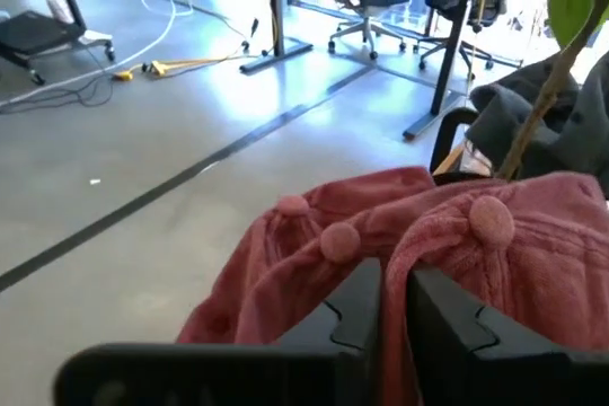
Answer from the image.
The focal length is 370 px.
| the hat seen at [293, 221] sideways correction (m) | left: 0.040 |
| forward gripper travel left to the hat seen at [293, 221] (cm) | 6.4 |
